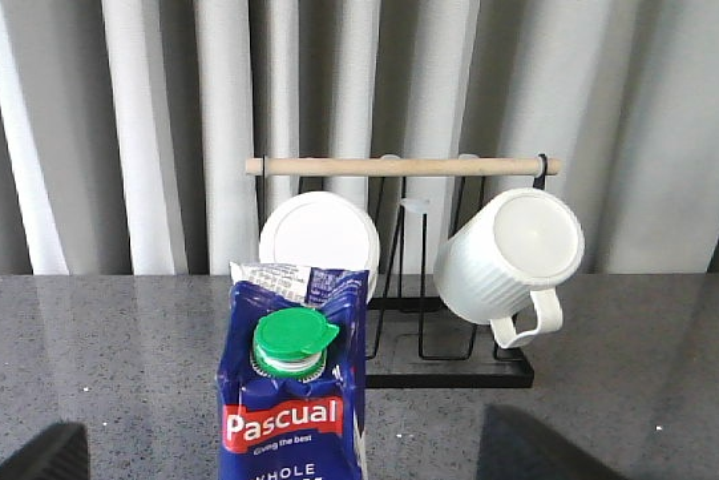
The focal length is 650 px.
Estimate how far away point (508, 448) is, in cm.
9.6
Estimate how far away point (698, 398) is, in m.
0.539
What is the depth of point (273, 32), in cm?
55.9
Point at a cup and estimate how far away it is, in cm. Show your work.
Position in the image: (505, 262)
Edges: (467, 318), (574, 218)
Size in pixels = √((574 − 467)² + (318 − 218)²) = 146 px
True size ≈ 10.9 cm
Distance from the camera = focal length × true size ÷ size in pixels = 650 × 10.9 ÷ 146 = 48.5 cm
